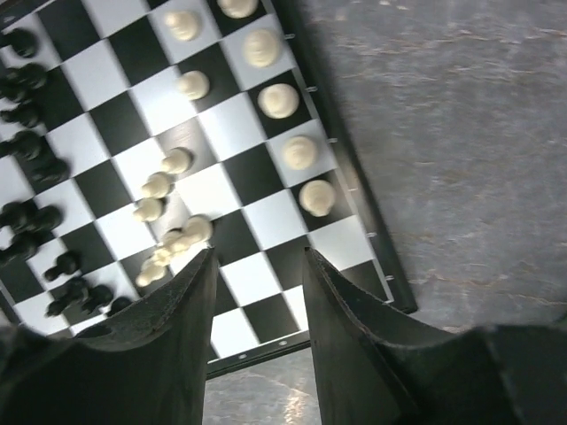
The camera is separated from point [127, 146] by 23.6 cm.
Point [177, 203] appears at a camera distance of 24.4 cm.
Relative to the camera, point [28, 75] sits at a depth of 22.1 cm.
